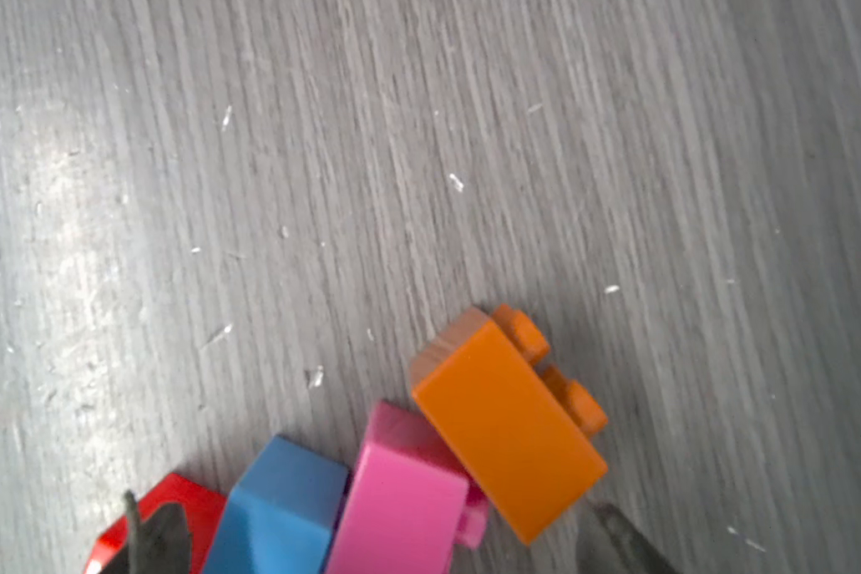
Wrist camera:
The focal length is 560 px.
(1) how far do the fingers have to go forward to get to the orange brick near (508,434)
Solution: 8 mm
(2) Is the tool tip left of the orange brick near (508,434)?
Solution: Yes
